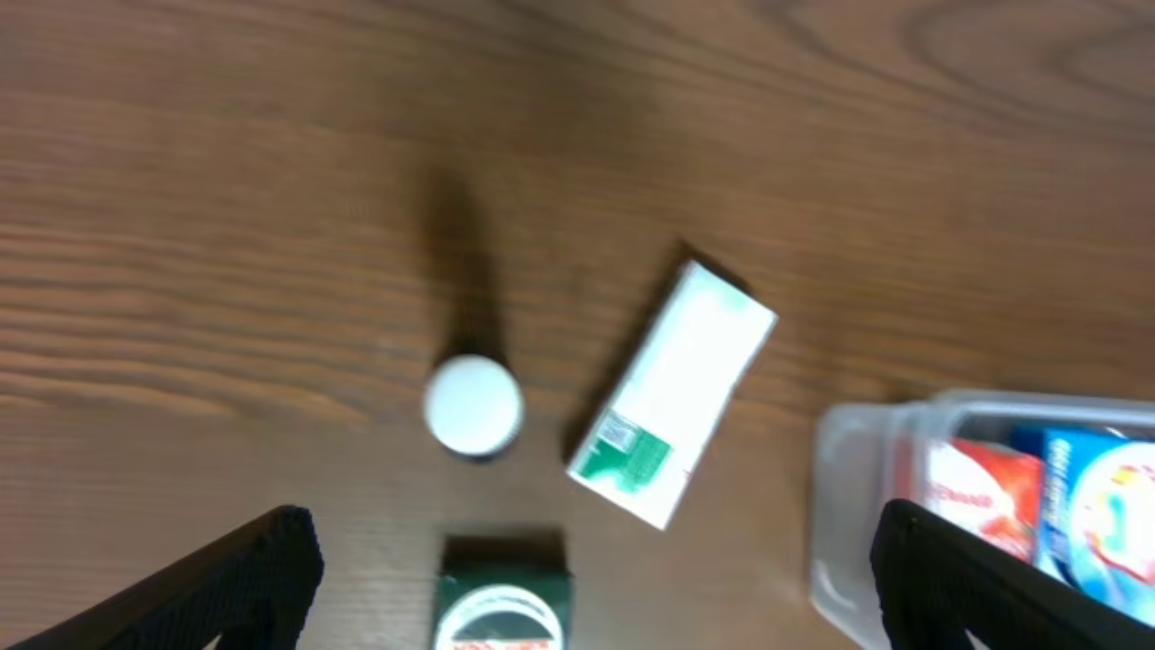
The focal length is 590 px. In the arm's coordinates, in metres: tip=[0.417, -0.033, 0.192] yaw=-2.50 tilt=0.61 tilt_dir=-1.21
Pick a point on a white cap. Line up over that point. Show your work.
White cap: pixel (475, 407)
Where the gripper would land: (501, 443)
Gap right in the image ≈ -0.015 m
Gap up in the image ≈ 0.020 m
Image right, in the arm's axes = (cos(yaw), sin(yaw)) = (cos(-2.50), sin(-2.50)) = (-0.801, -0.598)
Image up, in the arm's axes = (-sin(yaw), cos(yaw)) = (0.598, -0.801)
Move = gap right * image right + gap up * image up = -0.015 * (-0.801, -0.598) + 0.020 * (0.598, -0.801) = (0.024, -0.007) m
New position = tip + move = (0.417, -0.033) + (0.024, -0.007) = (0.441, -0.040) m
Distance to move = sqrt(0.024^2 + (-0.007)^2) = 0.025 m
Lined up already (within 0.02 m)? 0.025 >= 0.02, so no
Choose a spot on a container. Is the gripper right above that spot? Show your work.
Container: pixel (876, 439)
Where the gripper would land: (501, 443)
Gap right in the image ≈ 0.163 m
Gap up in the image ≈ 0.007 m
Image right, in the arm's axes = (cos(yaw), sin(yaw)) = (cos(-2.50), sin(-2.50)) = (-0.801, -0.598)
Image up, in the arm's axes = (-sin(yaw), cos(yaw)) = (0.598, -0.801)
Move = gap right * image right + gap up * image up = 0.163 * (-0.801, -0.598) + 0.007 * (0.598, -0.801) = (-0.126, -0.103) m
New position = tip + move = (0.417, -0.033) + (-0.126, -0.103) = (0.291, -0.136) m
Distance to move = sqrt((-0.126)^2 + (-0.103)^2) = 0.163 m
Lined up (within 0.02 m)? 0.163 >= 0.02, so no
